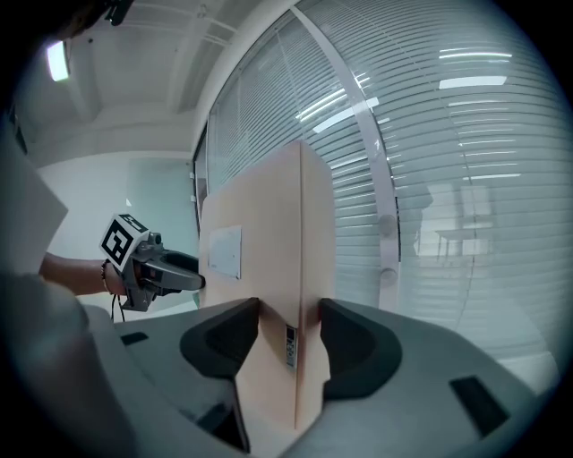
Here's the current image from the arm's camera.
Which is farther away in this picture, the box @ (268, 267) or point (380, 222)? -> Point (380, 222)
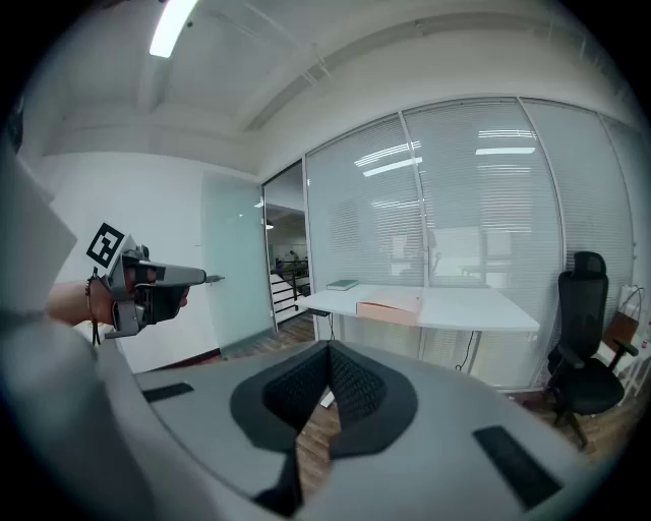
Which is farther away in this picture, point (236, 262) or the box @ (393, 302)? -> Point (236, 262)
